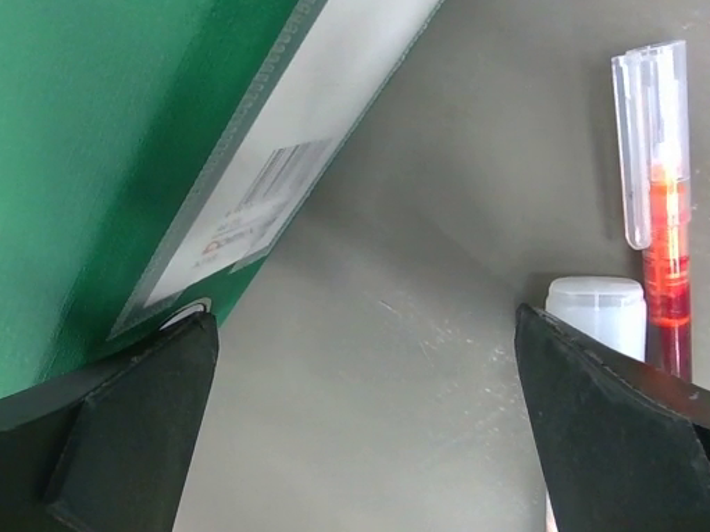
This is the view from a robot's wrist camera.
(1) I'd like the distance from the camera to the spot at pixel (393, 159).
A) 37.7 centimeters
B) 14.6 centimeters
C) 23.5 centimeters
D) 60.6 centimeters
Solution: B
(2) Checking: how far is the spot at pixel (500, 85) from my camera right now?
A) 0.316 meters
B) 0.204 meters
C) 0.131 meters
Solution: C
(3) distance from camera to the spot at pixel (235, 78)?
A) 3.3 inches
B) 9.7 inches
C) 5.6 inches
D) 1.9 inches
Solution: A
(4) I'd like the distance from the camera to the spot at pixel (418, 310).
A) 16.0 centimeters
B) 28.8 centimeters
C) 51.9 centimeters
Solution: A
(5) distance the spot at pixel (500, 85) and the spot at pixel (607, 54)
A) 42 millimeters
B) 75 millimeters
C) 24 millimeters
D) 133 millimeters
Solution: C
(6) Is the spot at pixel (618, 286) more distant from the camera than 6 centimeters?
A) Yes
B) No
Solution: A
